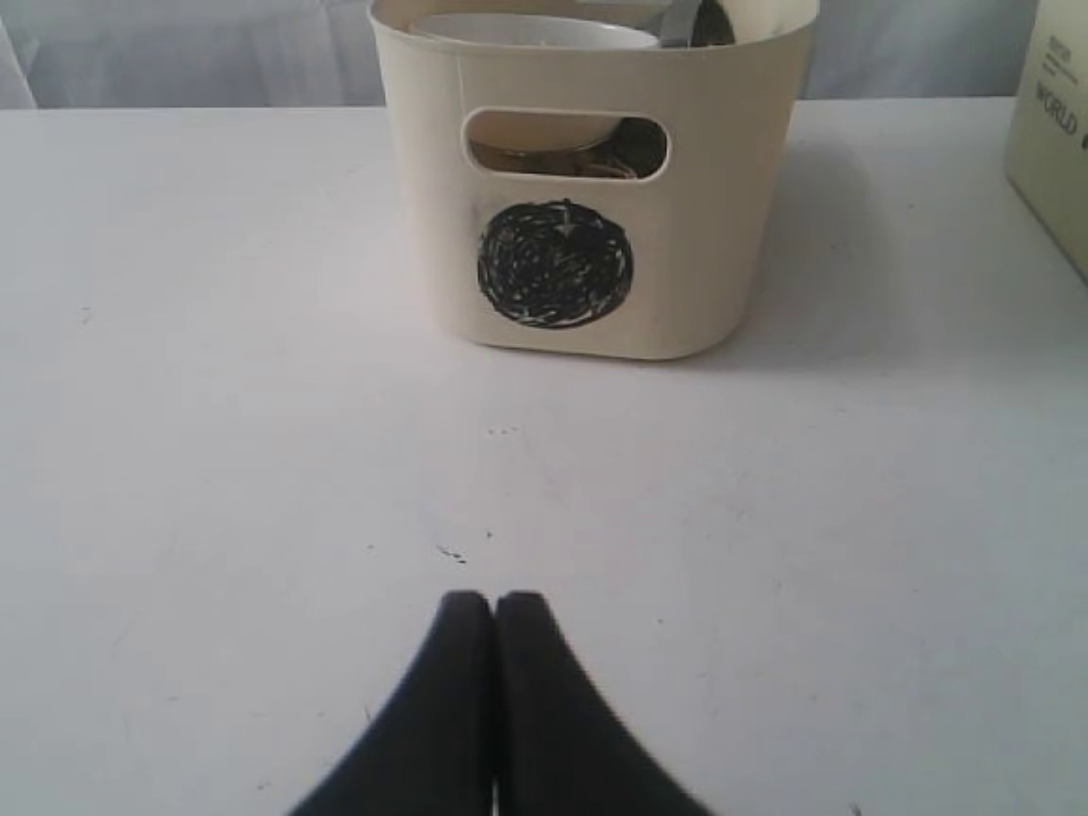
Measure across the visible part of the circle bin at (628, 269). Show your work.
Real size: about 15.2 cm
Opposite edges: (401, 179), (775, 179)
Size in the image = 775 - 401 = 374 px
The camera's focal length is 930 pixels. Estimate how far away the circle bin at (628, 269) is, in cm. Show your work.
Distance from the camera = focal length * real size / size in the image = 930 * 15.2 / 374 = 37.8 cm
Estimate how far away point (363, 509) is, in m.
0.355
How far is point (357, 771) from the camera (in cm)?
7.7
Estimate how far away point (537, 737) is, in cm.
8.2
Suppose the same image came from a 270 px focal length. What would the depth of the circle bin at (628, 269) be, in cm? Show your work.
Distance from the camera = focal length * real size / size in the image = 270 * 15.2 / 374 = 11.0 cm
